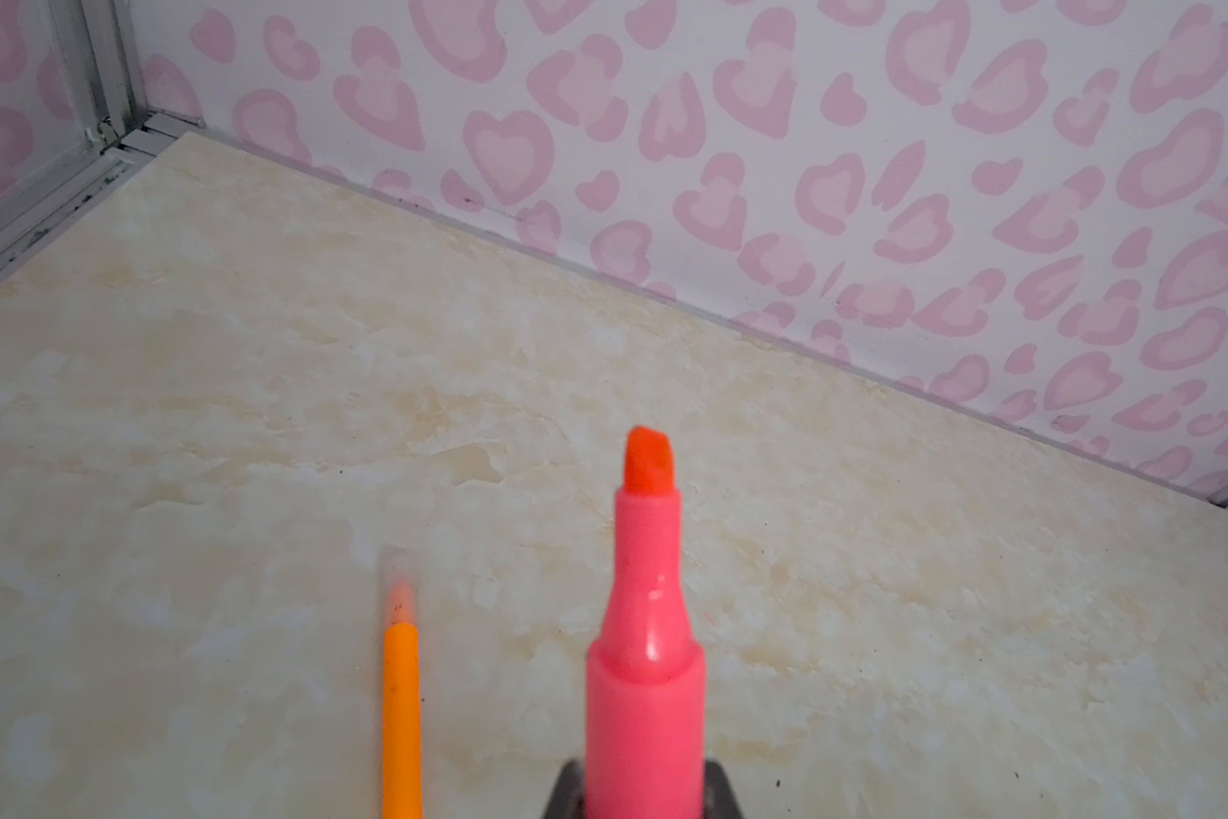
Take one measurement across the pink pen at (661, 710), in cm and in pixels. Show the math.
Actual size ≈ 1.4 cm
Edges: (587, 709), (704, 711)
Size in pixels = √((704 - 587)² + (711 - 709)²) = 117 px
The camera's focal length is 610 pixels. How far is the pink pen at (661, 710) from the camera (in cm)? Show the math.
Depth = focal length × actual size / size in pixels = 610 × 1.4 / 117 = 7.3 cm
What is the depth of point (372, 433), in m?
0.36
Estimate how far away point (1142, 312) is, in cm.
58.0
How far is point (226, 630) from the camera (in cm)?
27.2
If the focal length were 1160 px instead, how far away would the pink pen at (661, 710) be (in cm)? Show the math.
Depth = focal length × actual size / size in pixels = 1160 × 1.4 / 117 = 13.9 cm
